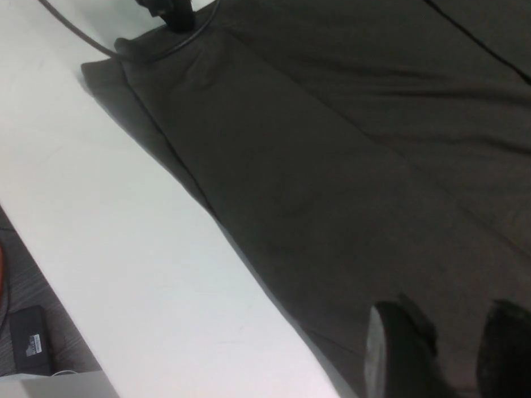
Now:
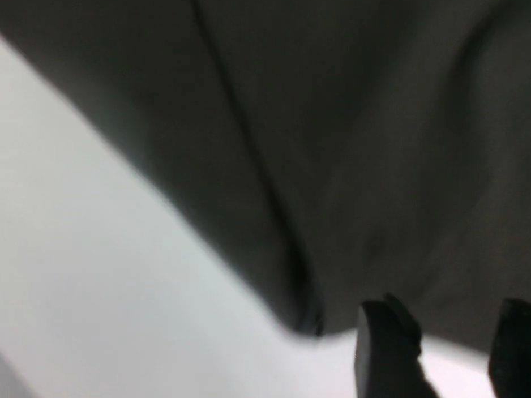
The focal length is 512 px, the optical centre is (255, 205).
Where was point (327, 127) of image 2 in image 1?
[373, 262]
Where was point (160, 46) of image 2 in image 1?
[261, 201]
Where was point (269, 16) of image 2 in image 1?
[335, 189]
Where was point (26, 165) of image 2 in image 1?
[160, 270]
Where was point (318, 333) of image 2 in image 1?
out of view
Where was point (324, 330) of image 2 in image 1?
out of view
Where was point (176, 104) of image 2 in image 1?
[268, 238]
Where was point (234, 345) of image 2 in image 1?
out of view
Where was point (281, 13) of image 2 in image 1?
[343, 188]
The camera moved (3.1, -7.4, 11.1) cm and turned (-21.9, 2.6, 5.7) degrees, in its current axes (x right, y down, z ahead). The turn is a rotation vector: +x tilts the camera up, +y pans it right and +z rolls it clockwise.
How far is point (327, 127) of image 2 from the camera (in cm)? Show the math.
Match in image 1: (373, 262)
Lens distortion: small
With the camera's turn undone = (373, 262) rotated by (21.9, -2.6, -5.7) degrees = (347, 52)
Parallax in y = 52 - 127 = -75 px
Pixels from centre = 52 - 205 = -153 px
Depth = (focal length × move down - pixels from centre × move ahead) / parallax = (512 × (-7.4) - (-153) × 11.1) / (-75) = (-3788.8 - (-1698.3)) / (-75) = -2090.5 / (-75) = 27.9 cm
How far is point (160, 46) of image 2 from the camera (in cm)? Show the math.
Match in image 1: (261, 201)
Lens distortion: small
With the camera's turn undone = (261, 201) rotated by (21.9, -2.6, -5.7) degrees = (226, -5)
Parallax in x = 226 - 160 = 66 px
Pixels from centre = 226 - 255 = -29 px
Depth = (focal length × move right - pixels from centre × move ahead) / parallax = (512 × 3.1 - (-29) × 11.1) / 66 = (1587.2 - (-321.9)) / 66 = 1909.1 / 66 = 28.9 cm
